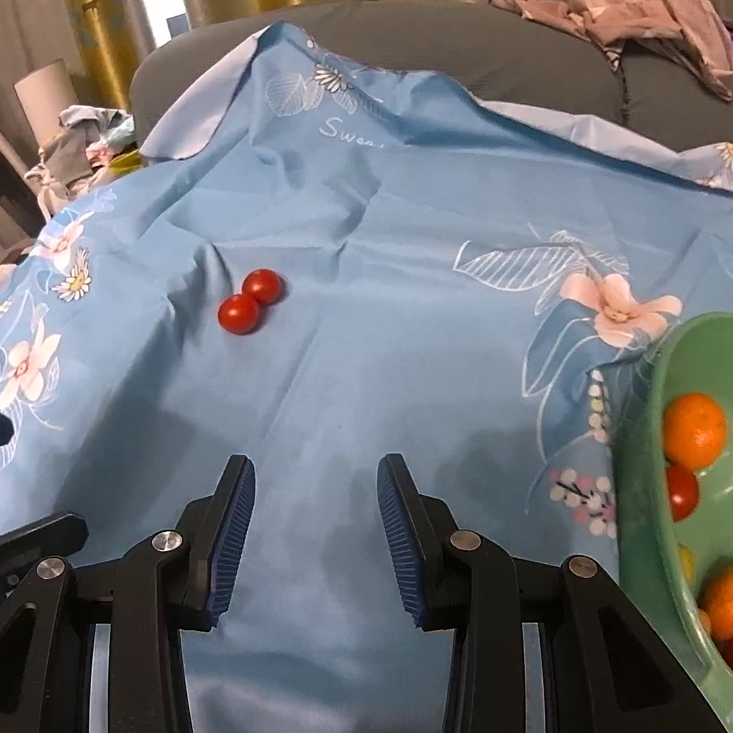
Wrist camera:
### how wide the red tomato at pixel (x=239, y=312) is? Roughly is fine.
1 in

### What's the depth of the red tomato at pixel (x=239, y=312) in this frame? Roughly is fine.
11 in

